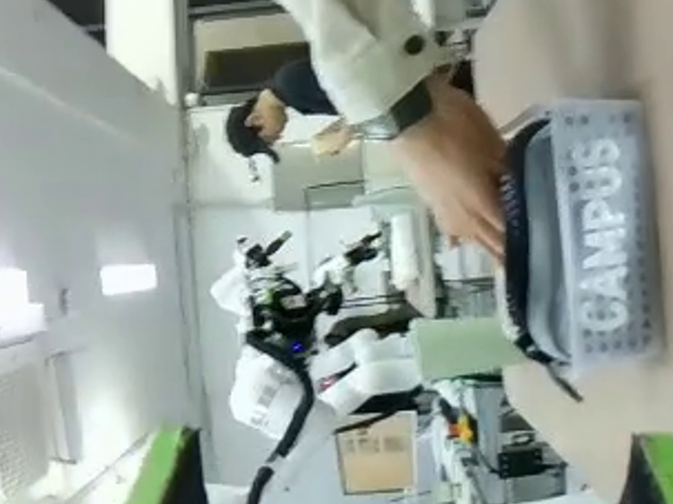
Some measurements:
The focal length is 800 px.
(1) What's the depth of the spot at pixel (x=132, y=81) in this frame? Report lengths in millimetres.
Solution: 4929 millimetres
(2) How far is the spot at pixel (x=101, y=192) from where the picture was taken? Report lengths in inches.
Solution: 168 inches
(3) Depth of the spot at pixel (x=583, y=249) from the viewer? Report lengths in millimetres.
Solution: 563 millimetres
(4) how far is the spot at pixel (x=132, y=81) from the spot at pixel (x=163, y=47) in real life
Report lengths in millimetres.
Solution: 930 millimetres
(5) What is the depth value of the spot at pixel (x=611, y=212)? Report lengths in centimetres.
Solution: 56 centimetres
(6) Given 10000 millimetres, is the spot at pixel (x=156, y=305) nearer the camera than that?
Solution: yep
